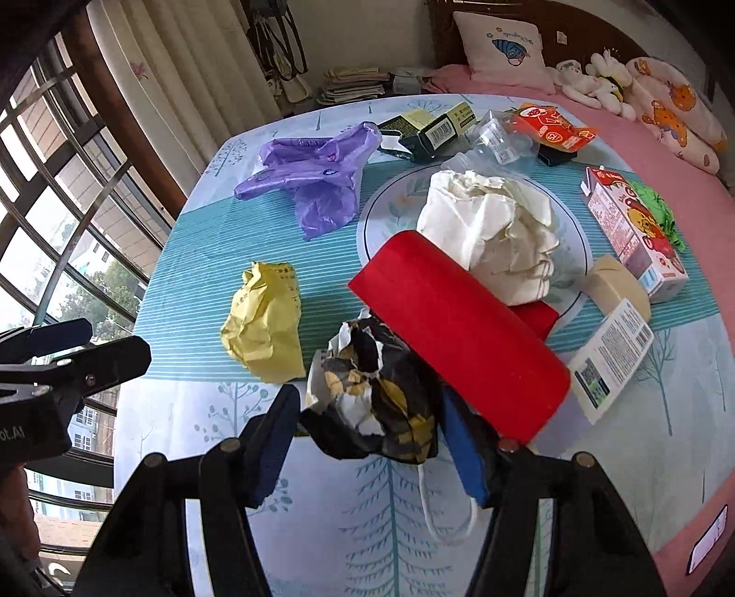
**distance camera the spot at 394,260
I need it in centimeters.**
about 10.3cm

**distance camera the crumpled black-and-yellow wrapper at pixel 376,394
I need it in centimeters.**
about 10.5cm

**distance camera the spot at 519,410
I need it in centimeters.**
about 7.9cm

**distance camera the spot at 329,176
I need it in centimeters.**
about 17.9cm

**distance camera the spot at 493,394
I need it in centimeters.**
about 8.4cm

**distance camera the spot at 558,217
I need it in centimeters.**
about 20.1cm

